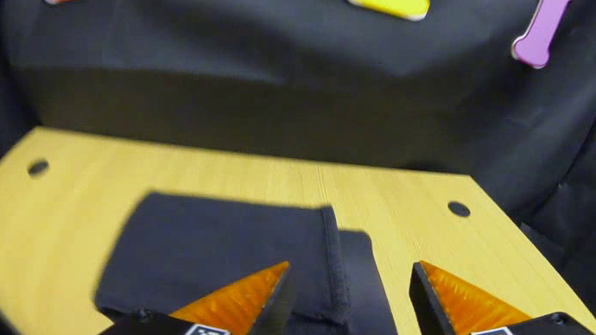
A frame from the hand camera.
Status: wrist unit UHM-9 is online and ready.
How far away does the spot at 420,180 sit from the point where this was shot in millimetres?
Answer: Close to 564 mm.
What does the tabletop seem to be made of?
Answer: The tabletop seems to be made of wood.
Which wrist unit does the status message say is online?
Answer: The status message says wrist unit UHM-9 is online.
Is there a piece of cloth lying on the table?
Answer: Yes, a piece of cloth is lying on the table.
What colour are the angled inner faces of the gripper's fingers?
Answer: The inner faces of the gripper's fingers are orange.
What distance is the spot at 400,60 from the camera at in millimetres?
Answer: Close to 393 mm.
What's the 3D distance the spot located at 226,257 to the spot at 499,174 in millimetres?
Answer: Estimated: 695 mm.
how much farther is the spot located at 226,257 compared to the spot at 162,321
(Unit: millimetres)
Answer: Estimated 231 mm.
